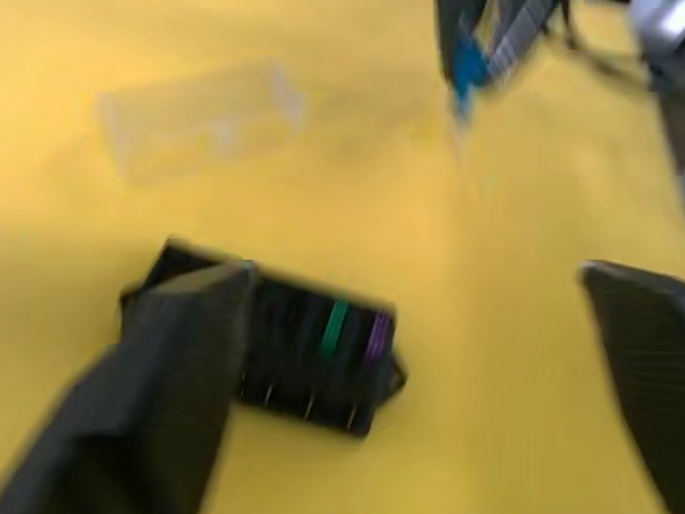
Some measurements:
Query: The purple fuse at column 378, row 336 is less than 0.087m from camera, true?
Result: no
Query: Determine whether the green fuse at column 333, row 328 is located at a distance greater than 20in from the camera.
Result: no
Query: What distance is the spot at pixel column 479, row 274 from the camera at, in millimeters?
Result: The distance between the lens and the spot at pixel column 479, row 274 is 245mm.
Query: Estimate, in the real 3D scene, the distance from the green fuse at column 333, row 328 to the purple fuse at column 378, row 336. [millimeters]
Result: Measured point to point, the green fuse at column 333, row 328 and the purple fuse at column 378, row 336 are 17mm apart.
